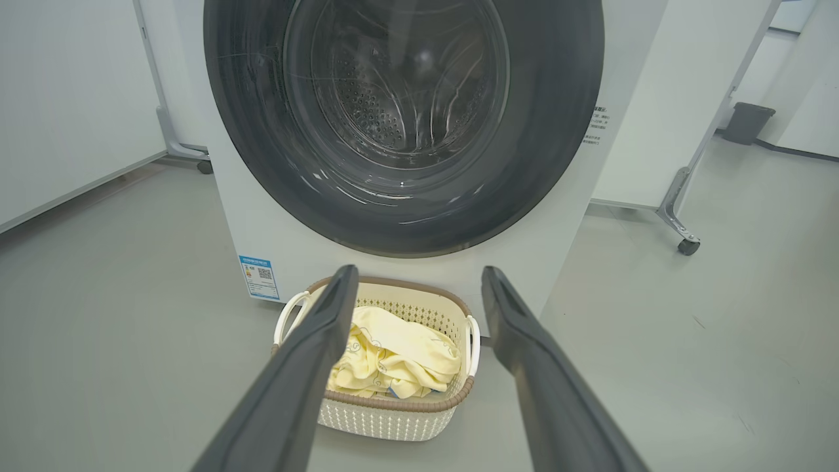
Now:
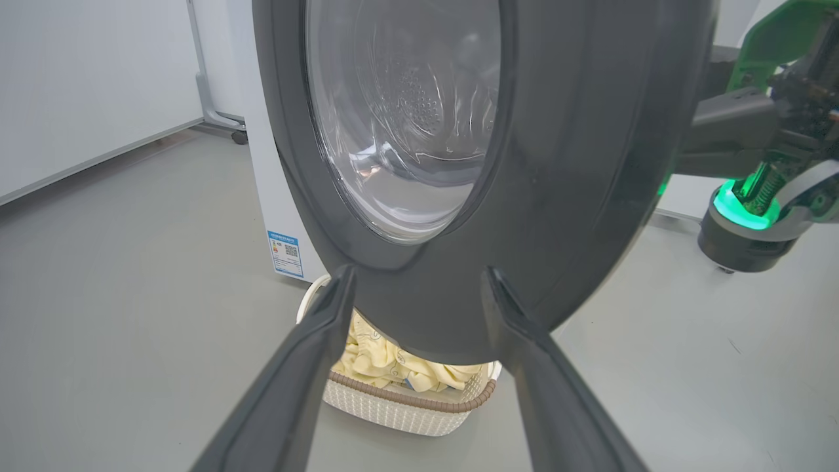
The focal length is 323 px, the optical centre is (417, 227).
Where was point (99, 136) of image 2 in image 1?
[58, 177]
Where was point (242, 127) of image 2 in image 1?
[207, 157]
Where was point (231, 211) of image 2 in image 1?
[200, 241]
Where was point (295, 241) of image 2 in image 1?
[268, 263]
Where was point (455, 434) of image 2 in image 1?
[441, 435]
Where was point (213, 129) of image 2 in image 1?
[178, 161]
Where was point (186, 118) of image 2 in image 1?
[150, 152]
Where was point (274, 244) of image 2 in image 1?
[247, 268]
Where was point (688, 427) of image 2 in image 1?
[663, 402]
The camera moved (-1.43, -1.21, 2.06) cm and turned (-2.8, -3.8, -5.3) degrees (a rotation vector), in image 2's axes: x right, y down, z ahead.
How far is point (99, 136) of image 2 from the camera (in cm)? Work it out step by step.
Same point in image 1: (58, 177)
Lens distortion: too large to triangulate
Depth ≈ 91.0 cm
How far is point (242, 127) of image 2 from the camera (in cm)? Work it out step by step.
Same point in image 1: (207, 157)
Lens distortion: small
Corrected for the turn = (207, 157) rotated by (2.8, 3.8, 5.3) degrees = (242, 126)
Shift in y = 126 - 127 = -1 px, too small to triangulate
Depth ≈ 124.4 cm
